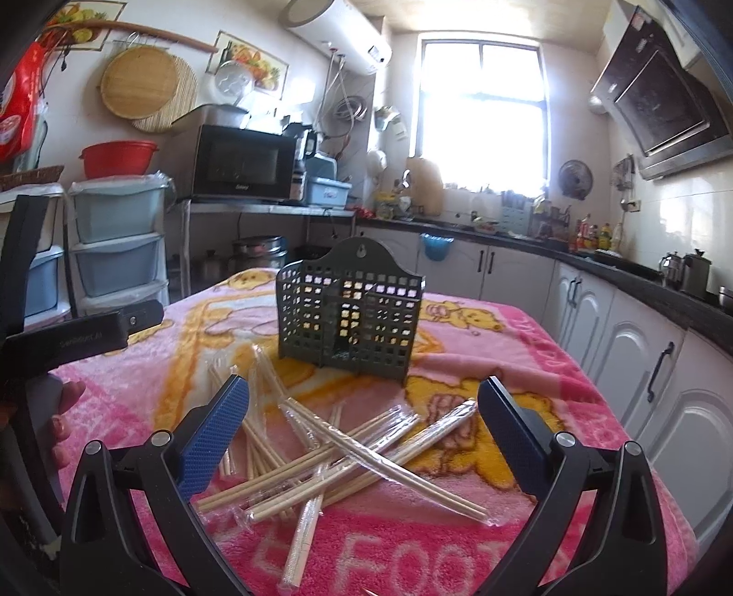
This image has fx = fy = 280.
Q1. Let's figure out how wide the upright holder at x=351, y=312 is. [centimeters]
A1. 17.3 cm.

Q2. dist the upright holder at x=351, y=312 to the pink cartoon blanket at x=527, y=349 (centimeters)?
A2. 34.4 cm.

